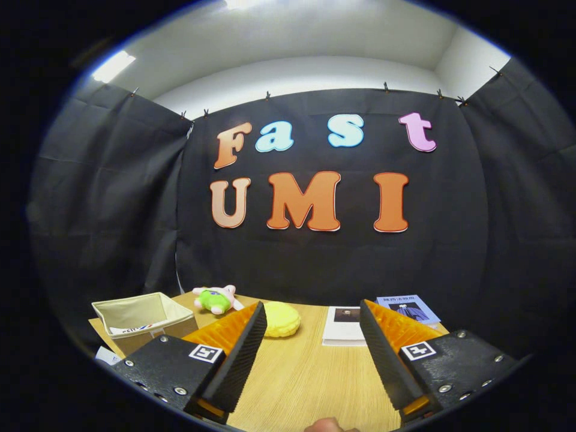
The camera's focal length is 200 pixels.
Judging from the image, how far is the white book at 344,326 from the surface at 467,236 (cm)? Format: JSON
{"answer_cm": 74.6}
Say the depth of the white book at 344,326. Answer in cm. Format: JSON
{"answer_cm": 49.2}
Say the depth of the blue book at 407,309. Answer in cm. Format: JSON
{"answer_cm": 44.2}
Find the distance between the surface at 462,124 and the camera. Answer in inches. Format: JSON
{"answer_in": 26.6}
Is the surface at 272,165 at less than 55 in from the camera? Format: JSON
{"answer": true}
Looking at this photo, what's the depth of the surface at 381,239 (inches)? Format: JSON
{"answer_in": 31.5}
